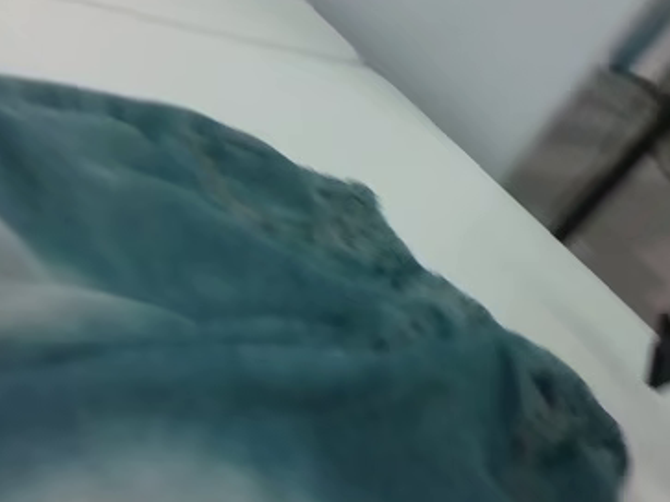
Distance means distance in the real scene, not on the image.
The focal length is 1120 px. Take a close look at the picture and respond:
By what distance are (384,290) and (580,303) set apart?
319mm

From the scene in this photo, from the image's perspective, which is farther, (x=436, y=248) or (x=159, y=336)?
(x=436, y=248)

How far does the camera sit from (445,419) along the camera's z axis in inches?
19.38

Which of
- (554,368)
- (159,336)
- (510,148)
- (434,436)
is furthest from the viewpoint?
(510,148)

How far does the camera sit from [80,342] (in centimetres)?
35.5

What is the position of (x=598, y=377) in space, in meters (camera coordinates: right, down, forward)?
(0.166, 0.079, 0.720)

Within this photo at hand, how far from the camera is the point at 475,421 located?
509mm

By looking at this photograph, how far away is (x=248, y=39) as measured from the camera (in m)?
0.816

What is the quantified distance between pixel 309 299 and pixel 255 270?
0.027 metres

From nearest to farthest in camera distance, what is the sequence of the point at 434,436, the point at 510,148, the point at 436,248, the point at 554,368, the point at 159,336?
the point at 159,336, the point at 434,436, the point at 554,368, the point at 436,248, the point at 510,148

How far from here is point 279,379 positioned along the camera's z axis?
0.405m

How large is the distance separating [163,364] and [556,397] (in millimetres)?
246

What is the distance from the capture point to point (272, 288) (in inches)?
19.34

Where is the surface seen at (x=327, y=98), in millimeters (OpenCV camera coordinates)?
(-5, -113, 828)

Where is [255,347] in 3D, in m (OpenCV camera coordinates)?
(-0.028, 0.035, 0.401)

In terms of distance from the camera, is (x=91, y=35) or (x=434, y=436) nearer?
(x=434, y=436)

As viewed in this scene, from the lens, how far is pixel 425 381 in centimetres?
49.0

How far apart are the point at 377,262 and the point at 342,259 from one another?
0.081 ft

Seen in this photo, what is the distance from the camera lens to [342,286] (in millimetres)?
521

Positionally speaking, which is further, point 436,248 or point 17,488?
point 436,248

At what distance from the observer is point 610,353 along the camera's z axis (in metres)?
0.775

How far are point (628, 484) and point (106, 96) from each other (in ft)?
1.119

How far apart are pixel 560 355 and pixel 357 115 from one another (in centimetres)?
24.5
